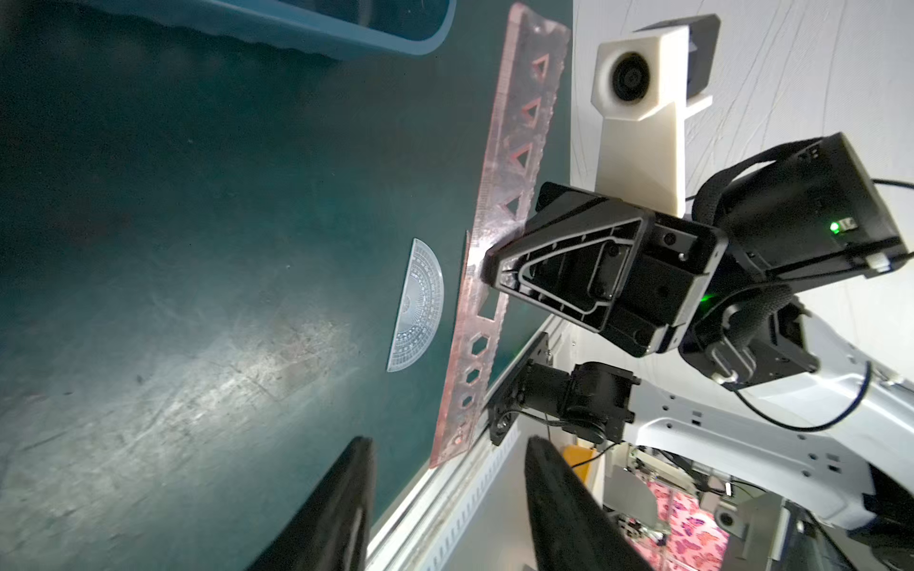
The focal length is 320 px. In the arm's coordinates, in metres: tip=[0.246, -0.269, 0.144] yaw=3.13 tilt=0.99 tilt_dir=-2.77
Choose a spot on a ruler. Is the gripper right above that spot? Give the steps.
Ruler: pixel (538, 36)
Spot straight below the gripper: (248, 356)
Gap right in the picture: about 0.056 m
Gap up in the picture: about 0.130 m
Picture right, in the arm's axes = (cos(yaw), sin(yaw)) = (cos(3.13), sin(3.13)) = (-1.000, 0.012)
Picture up, in the arm's axes = (-sin(yaw), cos(yaw)) = (-0.012, -1.000)
Move = gap right * picture right + gap up * picture up = 0.056 * (-1.000, 0.012) + 0.130 * (-0.012, -1.000) = (-0.058, -0.129) m
Goal = tip + move = (0.246, -0.269) + (-0.058, -0.129) = (0.188, -0.398) m
Distance to move = sqrt((-0.058)^2 + (-0.129)^2) = 0.141 m
Lined up (within 0.02 m)? 0.141 >= 0.02, so no
